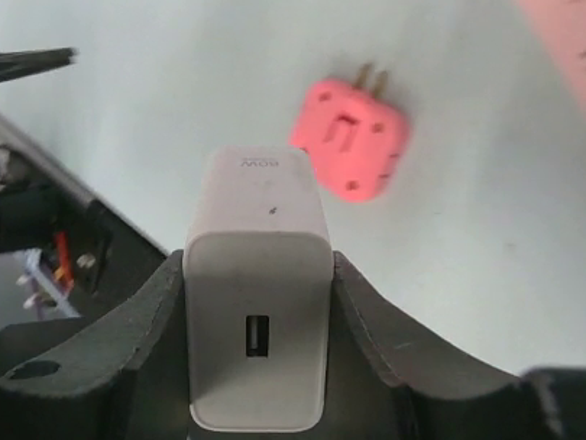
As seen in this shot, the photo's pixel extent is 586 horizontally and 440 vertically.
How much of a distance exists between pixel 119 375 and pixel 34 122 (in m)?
0.58

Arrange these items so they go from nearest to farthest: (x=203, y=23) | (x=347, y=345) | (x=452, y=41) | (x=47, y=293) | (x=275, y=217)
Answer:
(x=347, y=345), (x=275, y=217), (x=452, y=41), (x=203, y=23), (x=47, y=293)

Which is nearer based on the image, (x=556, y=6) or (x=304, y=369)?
(x=304, y=369)

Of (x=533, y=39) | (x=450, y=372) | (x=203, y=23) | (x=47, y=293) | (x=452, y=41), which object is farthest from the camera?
(x=47, y=293)

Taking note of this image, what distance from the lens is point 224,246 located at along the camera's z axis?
0.378ft

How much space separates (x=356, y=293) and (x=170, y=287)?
3.6 centimetres

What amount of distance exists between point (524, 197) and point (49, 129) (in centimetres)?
46.4

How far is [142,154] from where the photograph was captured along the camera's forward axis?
464 millimetres

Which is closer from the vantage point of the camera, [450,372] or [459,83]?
[450,372]

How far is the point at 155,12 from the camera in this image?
434 mm

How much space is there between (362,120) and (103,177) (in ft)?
0.94

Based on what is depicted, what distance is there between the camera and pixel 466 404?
0.04 meters

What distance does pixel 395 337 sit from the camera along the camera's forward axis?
8.8cm

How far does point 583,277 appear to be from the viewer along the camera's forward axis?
263mm

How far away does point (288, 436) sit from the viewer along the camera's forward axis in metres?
0.39

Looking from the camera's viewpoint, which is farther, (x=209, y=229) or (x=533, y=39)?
(x=533, y=39)

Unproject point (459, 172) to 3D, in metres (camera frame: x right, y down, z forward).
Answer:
(0.085, -0.024, 0.294)

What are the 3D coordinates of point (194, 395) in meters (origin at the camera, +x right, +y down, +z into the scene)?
(-0.022, 0.039, 0.127)

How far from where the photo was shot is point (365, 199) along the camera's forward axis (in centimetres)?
31.5

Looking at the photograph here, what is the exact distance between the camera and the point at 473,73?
0.929 ft

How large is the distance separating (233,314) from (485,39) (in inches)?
8.62

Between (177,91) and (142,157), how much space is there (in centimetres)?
6.9

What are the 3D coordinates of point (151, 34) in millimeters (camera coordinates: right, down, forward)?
(-113, -148, 440)
